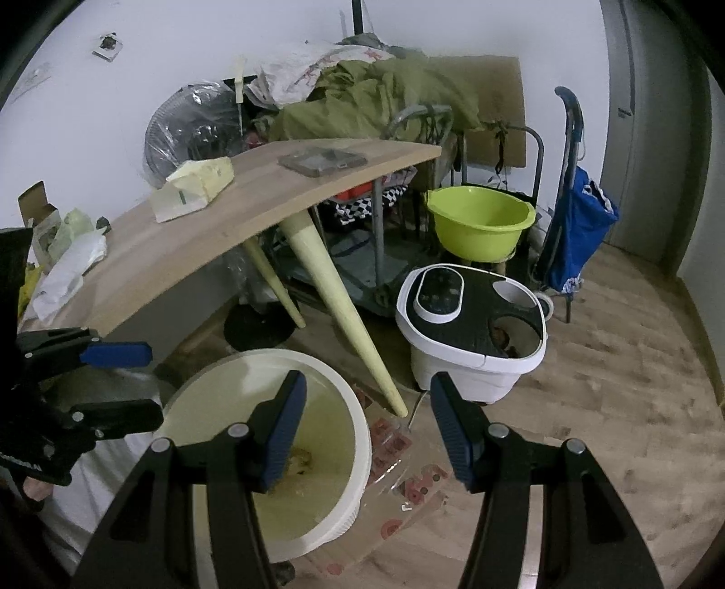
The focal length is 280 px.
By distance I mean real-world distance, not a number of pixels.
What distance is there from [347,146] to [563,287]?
932 mm

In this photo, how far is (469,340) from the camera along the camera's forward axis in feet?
1.933

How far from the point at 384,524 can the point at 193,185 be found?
546mm

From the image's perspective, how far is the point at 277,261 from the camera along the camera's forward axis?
1231 millimetres

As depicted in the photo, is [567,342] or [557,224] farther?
[567,342]

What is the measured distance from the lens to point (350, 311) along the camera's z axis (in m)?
0.498

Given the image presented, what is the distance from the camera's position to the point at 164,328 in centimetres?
97.0

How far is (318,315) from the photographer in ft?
3.907

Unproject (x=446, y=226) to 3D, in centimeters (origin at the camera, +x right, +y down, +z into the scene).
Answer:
(25.8, -24.9, 86.0)

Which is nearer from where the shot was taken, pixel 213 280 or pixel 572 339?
pixel 572 339

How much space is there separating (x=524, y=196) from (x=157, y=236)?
1.308 meters

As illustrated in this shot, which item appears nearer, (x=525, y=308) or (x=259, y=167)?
(x=259, y=167)

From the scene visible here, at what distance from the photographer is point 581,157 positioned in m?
0.636

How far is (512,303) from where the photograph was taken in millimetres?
667

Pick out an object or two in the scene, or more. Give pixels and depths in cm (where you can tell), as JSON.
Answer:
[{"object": "lime green basin", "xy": [480, 222]}, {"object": "blue shopping trolley", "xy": [576, 217], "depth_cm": 73.2}, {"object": "printed plastic sheet", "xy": [408, 480], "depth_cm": 37.7}]

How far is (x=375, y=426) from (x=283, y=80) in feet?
3.402

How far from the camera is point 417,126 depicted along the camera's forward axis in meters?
0.630

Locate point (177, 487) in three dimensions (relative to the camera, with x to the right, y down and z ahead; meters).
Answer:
(-0.054, 0.053, 0.051)
